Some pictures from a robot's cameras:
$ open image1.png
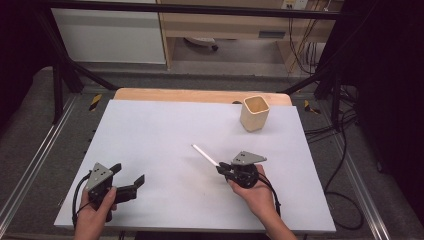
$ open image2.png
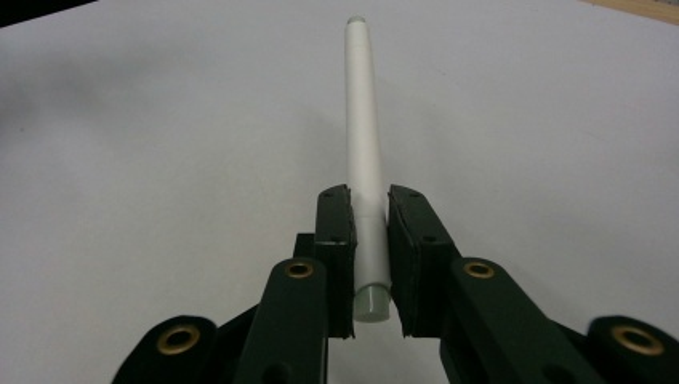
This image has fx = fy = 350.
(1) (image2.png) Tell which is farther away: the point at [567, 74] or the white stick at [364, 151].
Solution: Ranking the point at [567, 74] and the white stick at [364, 151] by depth, the farther comes out as the point at [567, 74].
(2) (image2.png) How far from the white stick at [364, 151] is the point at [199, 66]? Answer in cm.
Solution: Going straight from the point at [199, 66] to the white stick at [364, 151] covers 23.8 centimeters.
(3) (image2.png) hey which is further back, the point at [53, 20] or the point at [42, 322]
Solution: Of the point at [53, 20] and the point at [42, 322], the one farther from the camera is the point at [53, 20].
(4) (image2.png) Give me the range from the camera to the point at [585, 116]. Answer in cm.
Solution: From where the picture was taken, the point at [585, 116] is about 21.2 centimeters away.
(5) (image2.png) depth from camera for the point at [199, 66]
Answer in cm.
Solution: Looking through the camera, the point at [199, 66] is about 28.5 centimeters away.
